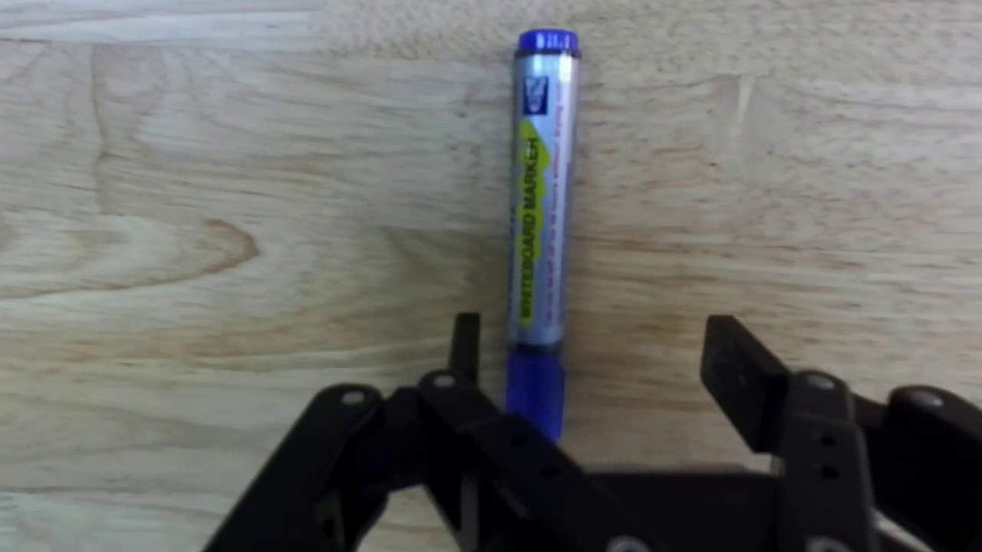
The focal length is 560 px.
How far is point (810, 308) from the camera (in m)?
0.186
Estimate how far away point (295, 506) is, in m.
0.086
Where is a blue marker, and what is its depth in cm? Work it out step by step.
Location: (547, 56)
Endpoints: (511, 232), (567, 235)
Size in pixels = √((567 − 511)² + (235 − 232)²) = 56 px
Actual size ≈ 1.7 cm
Distance = focal length × actual size ÷ size in pixels = 560 × 1.7 ÷ 56 = 17.0 cm
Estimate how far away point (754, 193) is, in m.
0.178
